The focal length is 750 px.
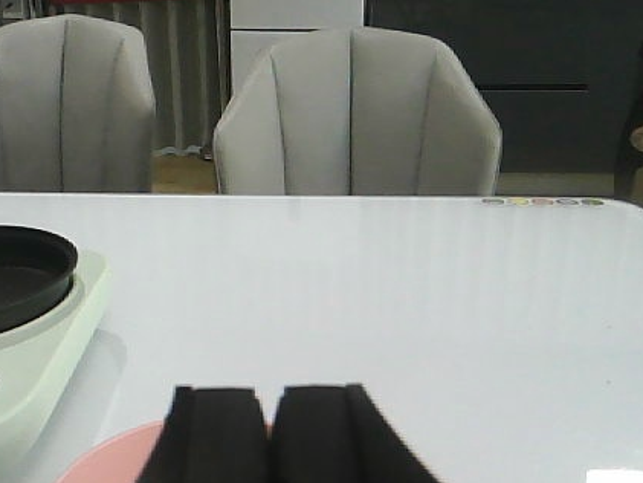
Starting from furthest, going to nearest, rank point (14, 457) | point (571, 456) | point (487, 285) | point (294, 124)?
point (294, 124) → point (487, 285) → point (571, 456) → point (14, 457)

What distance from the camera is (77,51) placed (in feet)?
5.259

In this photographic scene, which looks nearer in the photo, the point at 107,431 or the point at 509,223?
the point at 107,431

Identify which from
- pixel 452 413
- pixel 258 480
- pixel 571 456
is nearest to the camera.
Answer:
pixel 258 480

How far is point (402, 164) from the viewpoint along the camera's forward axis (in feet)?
4.420

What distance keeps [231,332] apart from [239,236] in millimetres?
218

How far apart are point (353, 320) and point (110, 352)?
0.638ft

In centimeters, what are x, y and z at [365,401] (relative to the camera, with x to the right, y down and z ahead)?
(0.6, 2.3, 11.0)

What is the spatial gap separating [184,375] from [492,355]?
8.87 inches

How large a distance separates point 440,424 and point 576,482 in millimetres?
84

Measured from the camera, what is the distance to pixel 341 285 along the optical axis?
0.679 meters

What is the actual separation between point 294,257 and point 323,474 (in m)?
0.646

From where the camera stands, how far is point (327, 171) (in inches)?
53.90

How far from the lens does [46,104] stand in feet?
5.301

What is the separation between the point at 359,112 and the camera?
1364mm

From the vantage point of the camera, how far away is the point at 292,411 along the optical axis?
0.109 metres

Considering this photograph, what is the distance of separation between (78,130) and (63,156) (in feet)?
0.244

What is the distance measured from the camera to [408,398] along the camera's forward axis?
0.509 m

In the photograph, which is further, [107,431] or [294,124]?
[294,124]

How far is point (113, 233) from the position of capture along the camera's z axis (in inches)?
31.31

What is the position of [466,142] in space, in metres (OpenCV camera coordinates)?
(0.238, -0.162, 1.269)

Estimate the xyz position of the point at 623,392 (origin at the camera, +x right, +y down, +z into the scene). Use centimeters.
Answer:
(20.0, 10.0, 52.4)

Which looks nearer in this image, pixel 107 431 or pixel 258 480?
pixel 258 480
